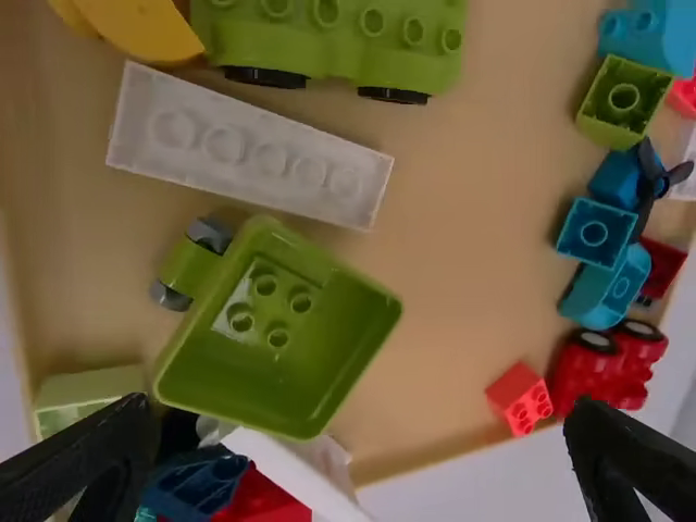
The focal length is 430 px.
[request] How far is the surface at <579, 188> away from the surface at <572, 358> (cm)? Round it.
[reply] 11
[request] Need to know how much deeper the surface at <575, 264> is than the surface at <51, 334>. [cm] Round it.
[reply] 12
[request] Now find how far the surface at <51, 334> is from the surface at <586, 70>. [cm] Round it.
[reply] 27
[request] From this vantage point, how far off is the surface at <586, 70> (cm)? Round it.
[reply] 22
